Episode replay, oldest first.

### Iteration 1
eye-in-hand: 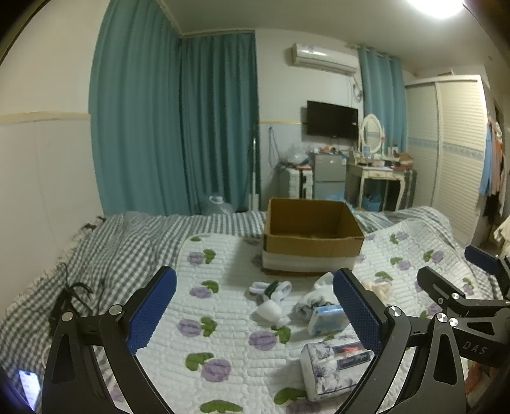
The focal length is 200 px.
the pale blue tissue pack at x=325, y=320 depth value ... 9.4 inches.
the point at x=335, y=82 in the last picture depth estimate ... 73.0 inches.

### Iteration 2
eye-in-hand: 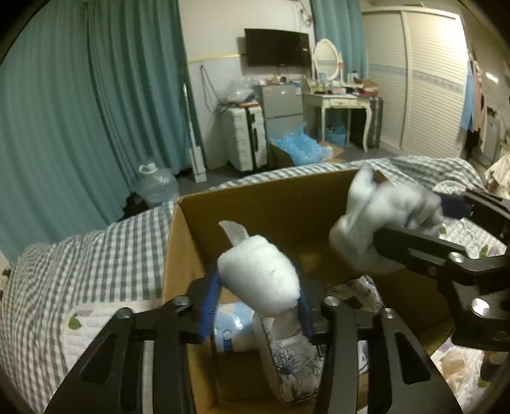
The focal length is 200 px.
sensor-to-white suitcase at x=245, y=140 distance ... 59.1 inches.
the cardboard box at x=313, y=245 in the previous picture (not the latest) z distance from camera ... 14.9 inches.

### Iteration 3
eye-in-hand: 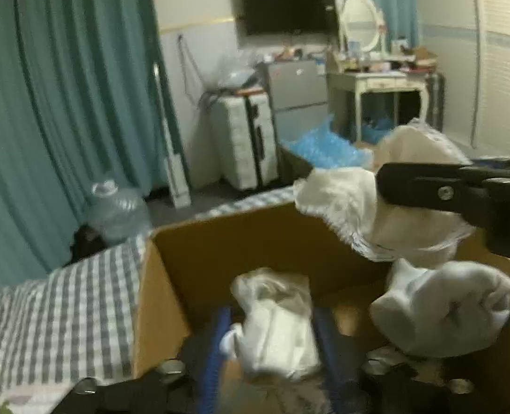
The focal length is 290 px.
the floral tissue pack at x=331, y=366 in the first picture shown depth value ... 6.9 inches.
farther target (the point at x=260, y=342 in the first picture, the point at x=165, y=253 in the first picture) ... The point at x=165, y=253 in the first picture.
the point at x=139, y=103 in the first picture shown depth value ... 40.9 inches.
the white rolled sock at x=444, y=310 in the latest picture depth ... 4.5 inches.
